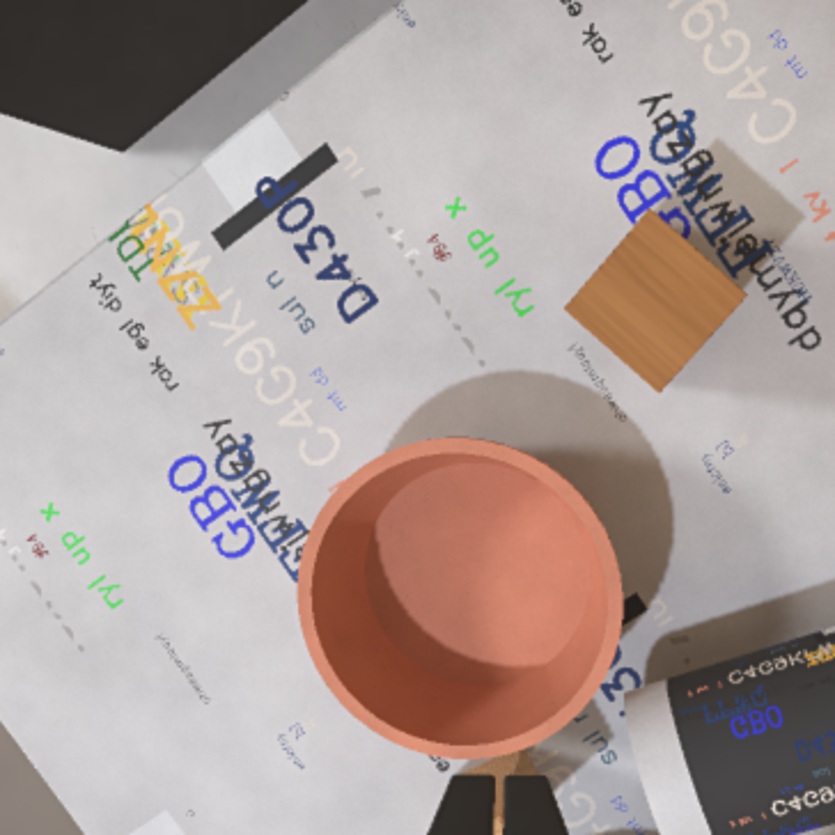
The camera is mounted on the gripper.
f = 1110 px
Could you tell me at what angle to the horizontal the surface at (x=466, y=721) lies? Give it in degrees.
79 deg

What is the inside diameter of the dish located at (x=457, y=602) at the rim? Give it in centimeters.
9.8 cm

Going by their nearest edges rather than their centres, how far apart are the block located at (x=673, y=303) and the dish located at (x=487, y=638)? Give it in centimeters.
4.0 cm

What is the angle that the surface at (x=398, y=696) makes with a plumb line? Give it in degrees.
12 deg

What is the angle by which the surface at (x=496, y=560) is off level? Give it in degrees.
0 deg

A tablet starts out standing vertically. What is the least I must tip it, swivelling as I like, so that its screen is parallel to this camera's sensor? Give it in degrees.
77 deg

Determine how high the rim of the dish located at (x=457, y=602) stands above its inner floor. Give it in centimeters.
3.9 cm

